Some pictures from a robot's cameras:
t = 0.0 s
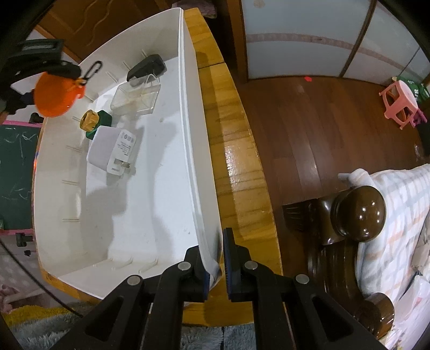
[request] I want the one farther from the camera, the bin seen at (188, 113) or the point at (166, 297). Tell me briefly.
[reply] It's the bin seen at (188, 113).
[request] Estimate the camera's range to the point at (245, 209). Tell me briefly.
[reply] Its depth is about 5.9 in.
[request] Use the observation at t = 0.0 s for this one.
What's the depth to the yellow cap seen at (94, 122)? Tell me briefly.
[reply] Around 6.5 in.
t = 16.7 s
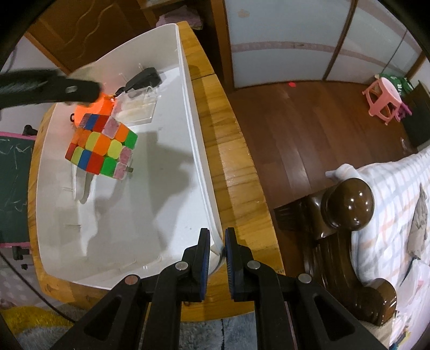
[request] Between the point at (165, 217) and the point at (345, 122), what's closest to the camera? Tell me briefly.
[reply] The point at (165, 217), I think.
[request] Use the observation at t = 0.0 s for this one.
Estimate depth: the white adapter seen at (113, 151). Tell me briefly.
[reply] Its depth is about 6.1 in.
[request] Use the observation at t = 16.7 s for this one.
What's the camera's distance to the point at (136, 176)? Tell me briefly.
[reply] The point at (136, 176) sits about 7.6 in away.
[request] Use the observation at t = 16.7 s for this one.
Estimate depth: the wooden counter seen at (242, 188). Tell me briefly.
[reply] Roughly 6.8 in from the viewpoint.
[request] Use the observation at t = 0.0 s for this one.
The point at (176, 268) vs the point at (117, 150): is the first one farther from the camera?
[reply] no
